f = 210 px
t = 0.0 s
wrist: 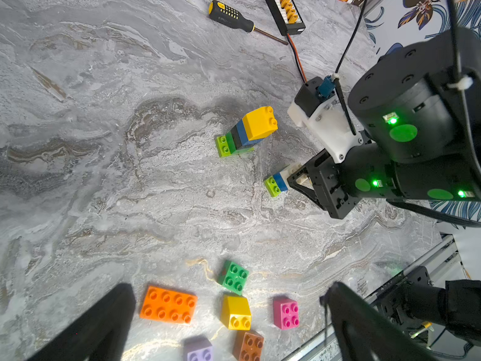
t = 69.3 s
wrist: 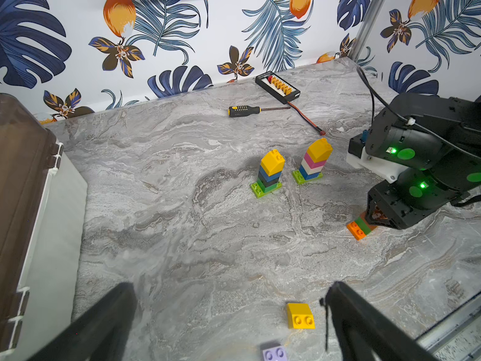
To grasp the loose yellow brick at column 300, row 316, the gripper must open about 38 millimetres.
